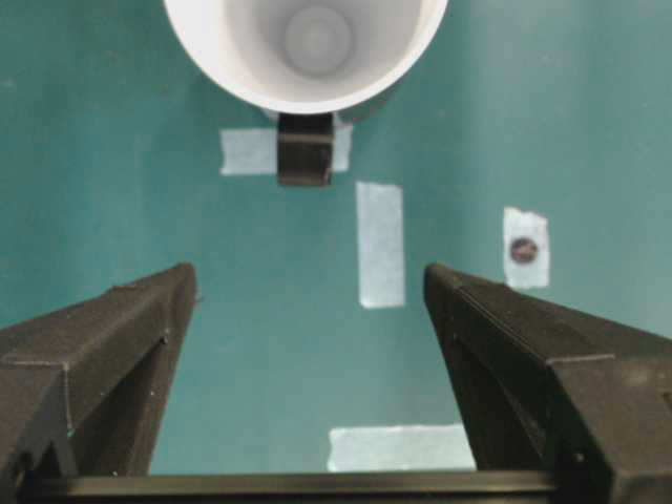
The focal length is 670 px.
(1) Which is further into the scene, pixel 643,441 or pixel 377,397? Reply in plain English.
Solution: Comparing pixel 643,441 with pixel 377,397, the object at greater depth is pixel 377,397.
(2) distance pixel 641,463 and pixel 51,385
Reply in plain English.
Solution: The direct distance between pixel 641,463 and pixel 51,385 works out to 0.069 m.
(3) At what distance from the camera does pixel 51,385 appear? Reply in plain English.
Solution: Pixel 51,385 has a depth from the camera of 0.083 m.
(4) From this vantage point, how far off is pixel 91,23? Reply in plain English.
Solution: Pixel 91,23 lies at roughly 0.272 m from the camera.
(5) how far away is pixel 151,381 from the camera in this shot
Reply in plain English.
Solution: Measured from the camera, pixel 151,381 is 0.130 m away.
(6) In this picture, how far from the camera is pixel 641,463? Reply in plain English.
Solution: The distance from the camera to pixel 641,463 is 0.070 m.
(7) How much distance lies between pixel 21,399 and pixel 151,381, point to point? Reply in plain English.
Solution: The estimated distance from pixel 151,381 to pixel 21,399 is 0.051 m.
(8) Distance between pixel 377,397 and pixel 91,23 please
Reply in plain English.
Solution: The distance from pixel 377,397 to pixel 91,23 is 0.193 m.
